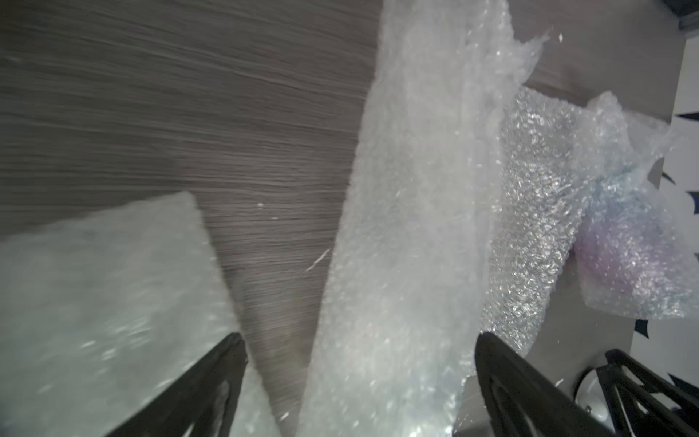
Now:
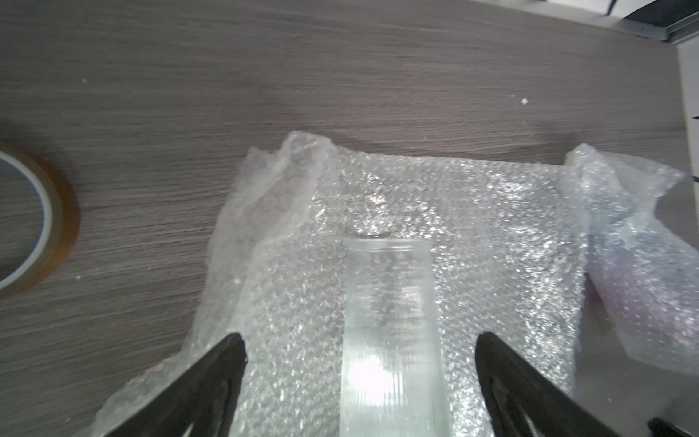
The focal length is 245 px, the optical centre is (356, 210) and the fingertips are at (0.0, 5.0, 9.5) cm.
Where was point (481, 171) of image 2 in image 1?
[512, 94]
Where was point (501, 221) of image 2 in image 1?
[518, 154]
